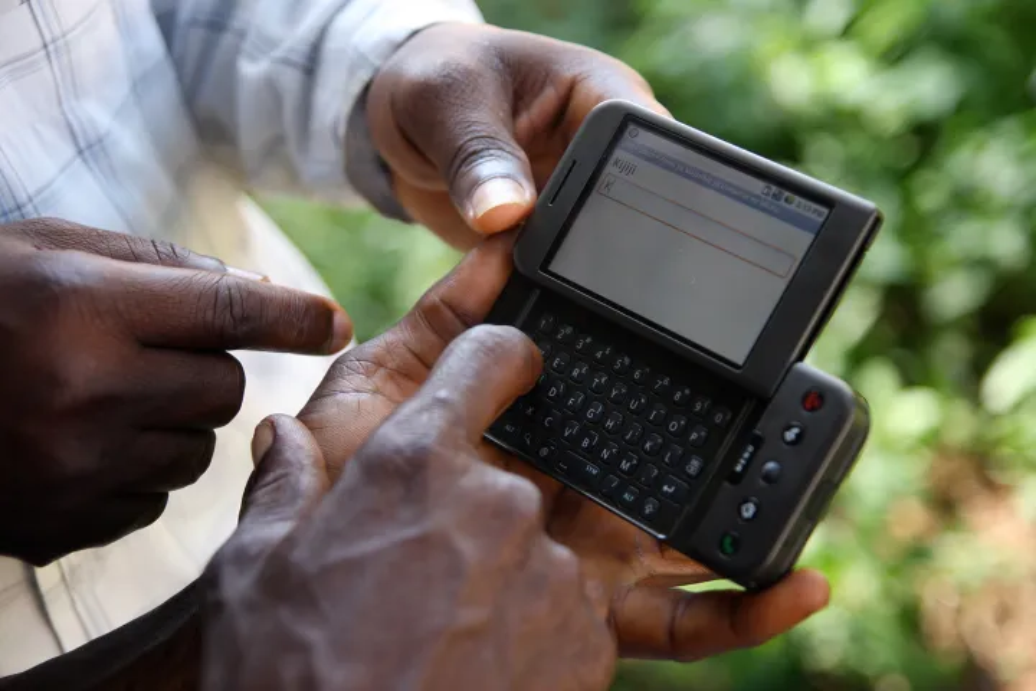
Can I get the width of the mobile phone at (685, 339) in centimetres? 13 cm
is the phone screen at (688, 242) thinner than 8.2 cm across Yes
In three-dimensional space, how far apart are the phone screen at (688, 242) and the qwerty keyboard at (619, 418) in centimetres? 5 cm
